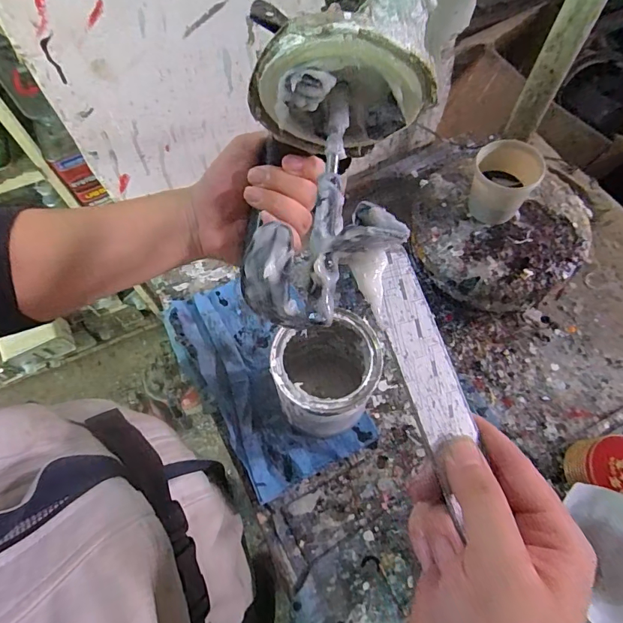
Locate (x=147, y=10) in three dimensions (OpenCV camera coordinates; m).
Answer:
(-0.155, -0.285, 0.407)

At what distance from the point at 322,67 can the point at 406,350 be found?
16.9cm

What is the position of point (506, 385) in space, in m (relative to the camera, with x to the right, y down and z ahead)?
(0.245, 0.093, 0.539)

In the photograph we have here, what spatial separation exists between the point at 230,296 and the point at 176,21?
32.7cm

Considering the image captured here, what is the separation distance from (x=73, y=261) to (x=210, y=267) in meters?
0.292

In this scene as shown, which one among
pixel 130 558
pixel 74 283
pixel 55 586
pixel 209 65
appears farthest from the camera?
pixel 209 65

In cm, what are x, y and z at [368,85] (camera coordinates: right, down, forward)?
(3.7, -14.5, 27.5)

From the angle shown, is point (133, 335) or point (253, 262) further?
point (133, 335)

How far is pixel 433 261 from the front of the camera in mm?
560

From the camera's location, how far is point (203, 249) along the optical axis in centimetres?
37.0

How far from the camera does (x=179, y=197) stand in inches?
14.62

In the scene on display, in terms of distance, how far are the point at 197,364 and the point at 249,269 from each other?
338 millimetres

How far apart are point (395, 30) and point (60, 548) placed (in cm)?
34.0

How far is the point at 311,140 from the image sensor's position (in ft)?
1.064

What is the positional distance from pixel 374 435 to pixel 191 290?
32.7 cm

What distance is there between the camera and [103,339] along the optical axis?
1471 millimetres

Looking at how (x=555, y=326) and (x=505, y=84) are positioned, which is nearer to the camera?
(x=555, y=326)

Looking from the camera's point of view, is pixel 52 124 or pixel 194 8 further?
pixel 52 124

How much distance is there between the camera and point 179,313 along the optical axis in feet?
1.926

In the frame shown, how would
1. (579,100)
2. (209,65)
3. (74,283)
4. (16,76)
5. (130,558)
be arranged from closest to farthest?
1. (130,558)
2. (74,283)
3. (209,65)
4. (16,76)
5. (579,100)

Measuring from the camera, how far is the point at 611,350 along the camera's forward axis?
0.552m

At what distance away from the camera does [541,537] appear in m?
0.208

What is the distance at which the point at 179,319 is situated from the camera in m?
0.584
